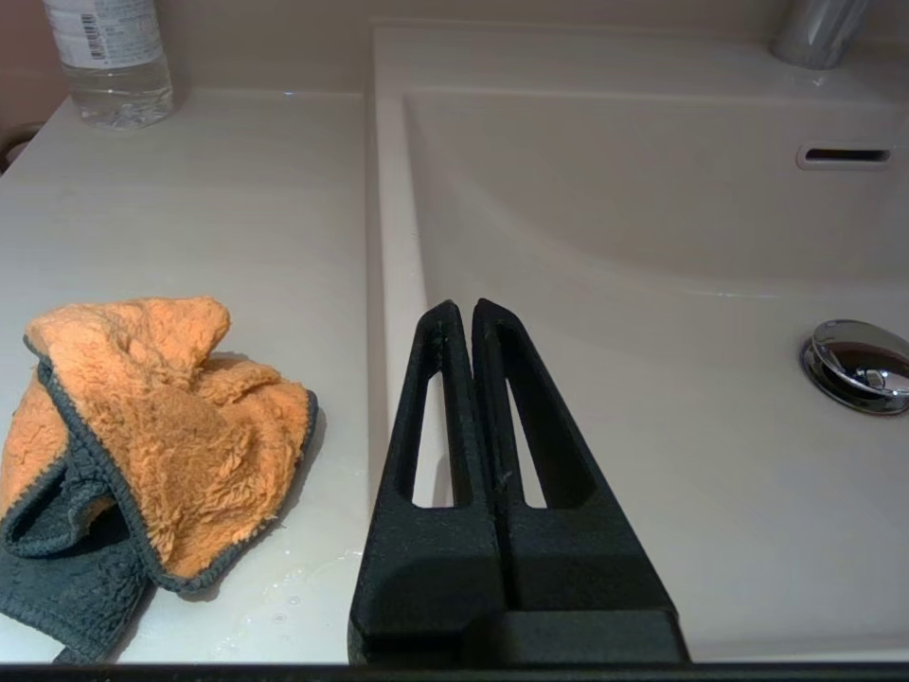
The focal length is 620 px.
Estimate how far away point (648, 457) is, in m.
0.268
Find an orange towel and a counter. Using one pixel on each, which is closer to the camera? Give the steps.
Orange towel: at (154, 427), depth ≈ 17.5 cm
Counter: at (204, 189), depth ≈ 38.0 cm
Compare the depths: 17.5 < 38.0
Closer to the camera: orange towel
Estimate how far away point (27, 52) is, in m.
0.481
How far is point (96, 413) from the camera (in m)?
0.166
